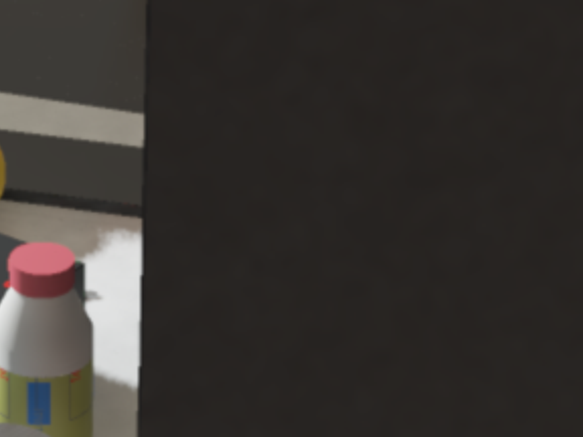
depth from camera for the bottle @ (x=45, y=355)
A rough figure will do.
Roughly 49 inches.
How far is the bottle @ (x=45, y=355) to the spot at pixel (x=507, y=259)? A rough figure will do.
Roughly 11 inches.
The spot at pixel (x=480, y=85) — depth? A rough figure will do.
Roughly 41 inches.
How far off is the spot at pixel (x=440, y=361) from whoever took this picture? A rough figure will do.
Roughly 43 inches.
